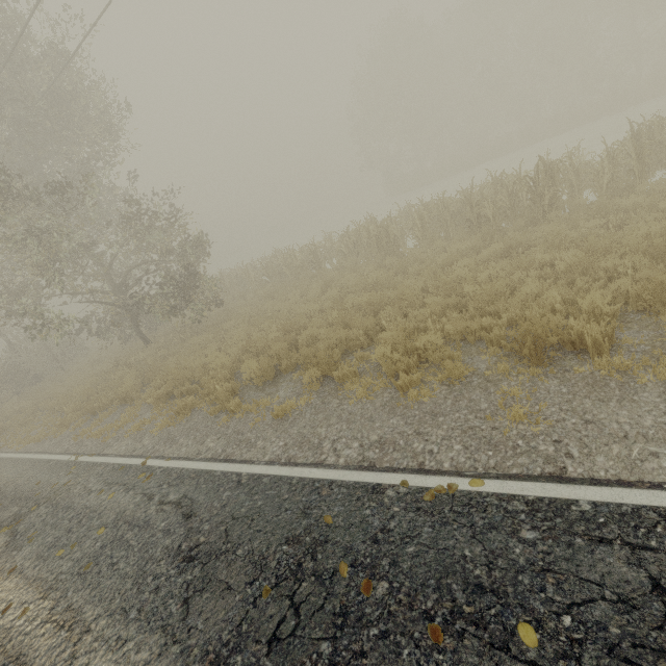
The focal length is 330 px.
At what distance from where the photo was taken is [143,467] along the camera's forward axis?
683 centimetres

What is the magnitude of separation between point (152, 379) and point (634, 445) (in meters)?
13.1

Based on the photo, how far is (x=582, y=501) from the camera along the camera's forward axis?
3.02 metres

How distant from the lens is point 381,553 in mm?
3293

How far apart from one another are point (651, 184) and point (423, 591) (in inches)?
432

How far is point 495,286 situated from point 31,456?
14061 millimetres

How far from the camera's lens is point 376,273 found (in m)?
11.2

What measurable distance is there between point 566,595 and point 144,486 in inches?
254

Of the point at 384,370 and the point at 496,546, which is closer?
the point at 496,546

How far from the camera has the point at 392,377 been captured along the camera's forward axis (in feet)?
20.5

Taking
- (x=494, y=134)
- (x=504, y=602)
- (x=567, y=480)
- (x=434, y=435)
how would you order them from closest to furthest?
(x=504, y=602), (x=567, y=480), (x=434, y=435), (x=494, y=134)

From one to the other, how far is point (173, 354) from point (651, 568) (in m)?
15.3

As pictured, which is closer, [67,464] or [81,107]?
[67,464]

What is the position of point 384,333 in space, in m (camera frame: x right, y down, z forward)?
(1.10, 0.01, 7.08)

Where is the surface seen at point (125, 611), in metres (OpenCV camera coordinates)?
(-2.41, 3.23, 3.86)

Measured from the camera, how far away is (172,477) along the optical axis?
607cm

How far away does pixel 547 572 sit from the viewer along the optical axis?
2.63 m

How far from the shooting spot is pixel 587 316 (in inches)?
206

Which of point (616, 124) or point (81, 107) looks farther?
point (616, 124)

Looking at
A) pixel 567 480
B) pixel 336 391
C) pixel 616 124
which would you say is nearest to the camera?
pixel 567 480

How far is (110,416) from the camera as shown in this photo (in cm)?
1105

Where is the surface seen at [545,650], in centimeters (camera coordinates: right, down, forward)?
(144, 215, 225)

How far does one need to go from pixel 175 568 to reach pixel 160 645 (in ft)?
2.82
